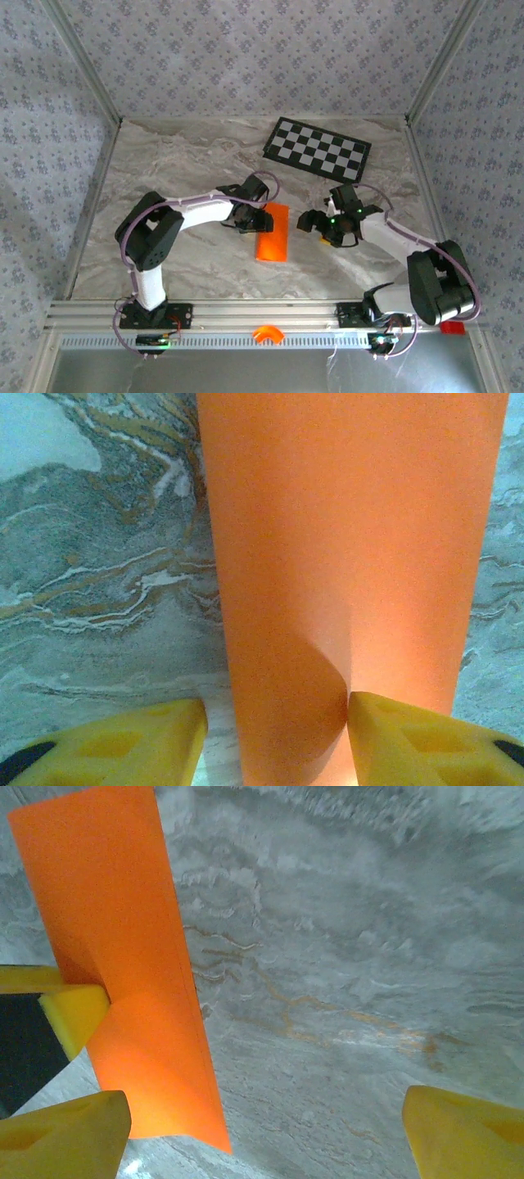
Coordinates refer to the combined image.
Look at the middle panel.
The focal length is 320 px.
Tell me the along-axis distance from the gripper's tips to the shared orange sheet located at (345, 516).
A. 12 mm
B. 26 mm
A.
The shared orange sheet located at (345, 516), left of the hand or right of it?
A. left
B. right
B.
